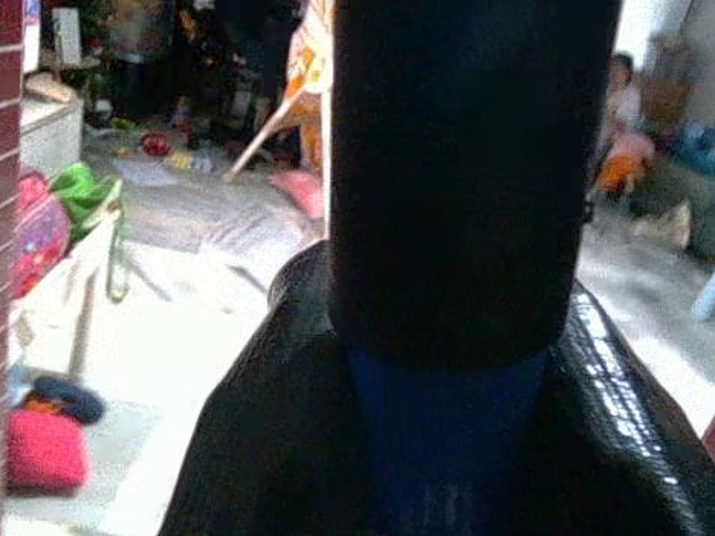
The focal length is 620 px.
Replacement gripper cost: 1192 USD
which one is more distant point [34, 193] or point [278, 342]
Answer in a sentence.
For point [34, 193] versus point [278, 342], the deeper object is point [34, 193].
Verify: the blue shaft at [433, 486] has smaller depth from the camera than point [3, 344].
Yep.
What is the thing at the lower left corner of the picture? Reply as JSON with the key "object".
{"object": "pinkish-red cushion-like item"}
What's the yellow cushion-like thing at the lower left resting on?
It's pinkish red, not yellow; on the floor.
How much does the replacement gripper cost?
The replacement gripper costs 1192 USD.
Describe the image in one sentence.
A dark gripper part fills the middle of the view, with a cluttered, brightly lit floor behind it and a blurry person in the background on the right.
